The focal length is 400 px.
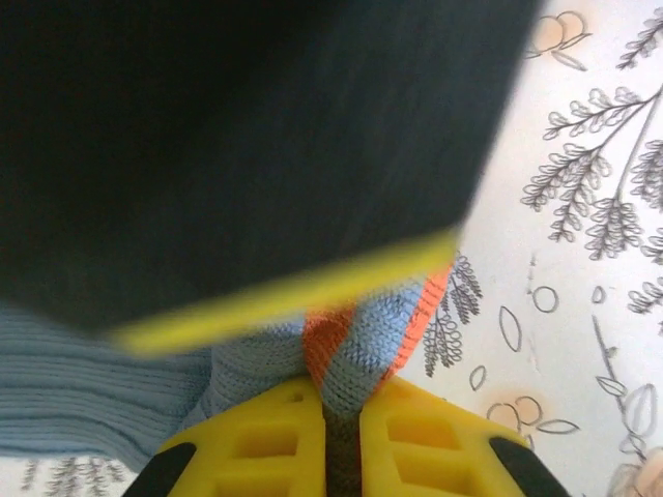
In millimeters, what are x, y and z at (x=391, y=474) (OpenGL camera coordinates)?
(8, -31, -55)

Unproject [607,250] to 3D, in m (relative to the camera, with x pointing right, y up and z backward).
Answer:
(0.066, 0.000, -0.097)

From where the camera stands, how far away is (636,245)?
9.6cm

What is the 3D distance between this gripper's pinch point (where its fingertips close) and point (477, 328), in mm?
39

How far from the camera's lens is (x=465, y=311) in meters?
0.10

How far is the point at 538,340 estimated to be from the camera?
0.10 metres

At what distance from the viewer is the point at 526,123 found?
10.5cm

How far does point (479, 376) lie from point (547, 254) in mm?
35

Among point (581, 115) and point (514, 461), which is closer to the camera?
point (514, 461)

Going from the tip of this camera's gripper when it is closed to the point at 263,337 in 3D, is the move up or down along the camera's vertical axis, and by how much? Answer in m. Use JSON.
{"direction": "up", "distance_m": 0.017}

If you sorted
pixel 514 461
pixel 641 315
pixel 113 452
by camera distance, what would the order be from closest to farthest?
pixel 514 461, pixel 641 315, pixel 113 452

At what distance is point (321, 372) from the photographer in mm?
79

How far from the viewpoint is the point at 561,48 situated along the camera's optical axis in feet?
0.34

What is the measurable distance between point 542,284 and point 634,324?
2.2 centimetres

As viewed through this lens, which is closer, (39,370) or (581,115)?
(581,115)

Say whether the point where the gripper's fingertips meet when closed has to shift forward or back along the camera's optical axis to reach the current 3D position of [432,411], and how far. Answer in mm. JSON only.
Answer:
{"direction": "back", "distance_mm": 21}

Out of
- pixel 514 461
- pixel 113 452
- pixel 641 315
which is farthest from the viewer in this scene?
pixel 113 452

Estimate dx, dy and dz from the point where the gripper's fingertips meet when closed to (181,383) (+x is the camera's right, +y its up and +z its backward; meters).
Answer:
(-0.046, -0.005, -0.023)

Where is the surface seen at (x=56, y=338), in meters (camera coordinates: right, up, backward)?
(-0.089, -0.028, -0.127)

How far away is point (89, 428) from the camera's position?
4.97 inches

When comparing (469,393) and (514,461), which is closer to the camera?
(514,461)

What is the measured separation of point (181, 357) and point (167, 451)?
0.06 metres

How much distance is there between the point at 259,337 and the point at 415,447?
36 mm

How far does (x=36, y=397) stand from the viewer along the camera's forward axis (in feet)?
0.42

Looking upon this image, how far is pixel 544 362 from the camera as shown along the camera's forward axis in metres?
0.10

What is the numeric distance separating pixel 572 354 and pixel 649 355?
0.02 m

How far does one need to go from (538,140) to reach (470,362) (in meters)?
0.06
